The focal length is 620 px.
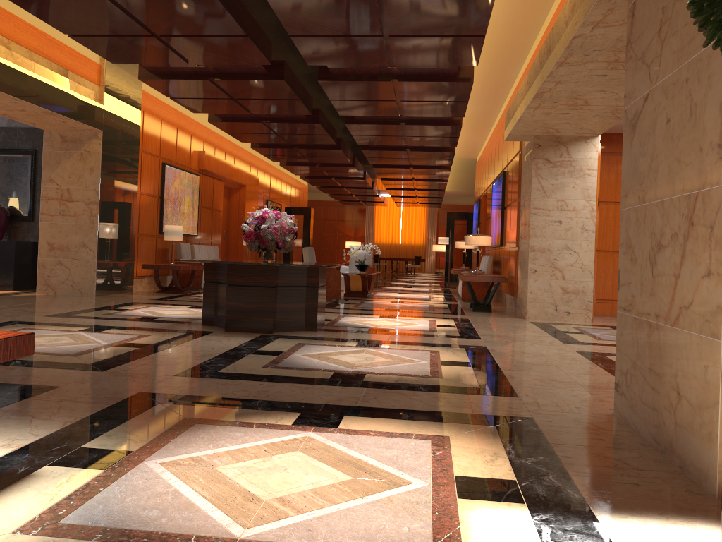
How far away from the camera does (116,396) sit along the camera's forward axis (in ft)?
11.8

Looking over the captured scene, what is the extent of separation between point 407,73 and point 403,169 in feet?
29.0

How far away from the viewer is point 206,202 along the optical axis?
1536cm

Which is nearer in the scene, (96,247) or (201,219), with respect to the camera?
(96,247)

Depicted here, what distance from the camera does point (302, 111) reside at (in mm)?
10765

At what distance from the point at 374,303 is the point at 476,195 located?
362 inches

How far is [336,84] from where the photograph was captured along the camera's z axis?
893 cm

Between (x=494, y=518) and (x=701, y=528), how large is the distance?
691 mm

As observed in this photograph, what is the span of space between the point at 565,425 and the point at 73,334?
182 inches

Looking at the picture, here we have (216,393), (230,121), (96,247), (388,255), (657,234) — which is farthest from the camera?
(388,255)

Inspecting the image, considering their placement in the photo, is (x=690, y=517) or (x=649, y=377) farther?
(x=649, y=377)

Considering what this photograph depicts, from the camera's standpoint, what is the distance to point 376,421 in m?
3.28

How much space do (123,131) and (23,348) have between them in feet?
31.3

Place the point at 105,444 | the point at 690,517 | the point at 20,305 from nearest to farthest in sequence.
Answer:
the point at 690,517, the point at 105,444, the point at 20,305

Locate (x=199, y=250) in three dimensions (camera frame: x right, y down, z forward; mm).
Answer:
(-3659, 111, 14127)

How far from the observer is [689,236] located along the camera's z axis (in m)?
2.70

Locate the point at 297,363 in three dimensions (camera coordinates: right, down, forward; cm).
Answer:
(-49, 92, 488)

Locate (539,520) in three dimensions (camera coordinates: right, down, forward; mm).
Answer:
(601, 926, 2110)

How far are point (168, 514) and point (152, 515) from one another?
0.05 metres

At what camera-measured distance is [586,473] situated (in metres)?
2.59

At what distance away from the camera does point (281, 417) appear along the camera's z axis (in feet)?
10.8

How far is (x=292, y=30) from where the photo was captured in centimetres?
682

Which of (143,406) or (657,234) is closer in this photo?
(657,234)
